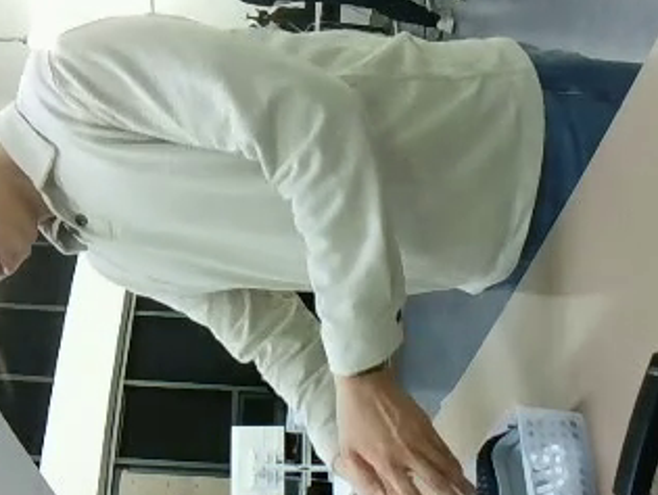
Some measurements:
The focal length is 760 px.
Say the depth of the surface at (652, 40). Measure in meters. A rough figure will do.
~2.13 m
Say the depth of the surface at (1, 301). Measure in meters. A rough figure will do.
~5.42 m
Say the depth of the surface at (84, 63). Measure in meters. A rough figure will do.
~0.80 m
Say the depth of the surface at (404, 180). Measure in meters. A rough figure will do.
~0.87 m
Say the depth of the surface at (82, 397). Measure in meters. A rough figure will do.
~5.17 m
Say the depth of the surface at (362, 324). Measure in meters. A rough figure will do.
~0.75 m
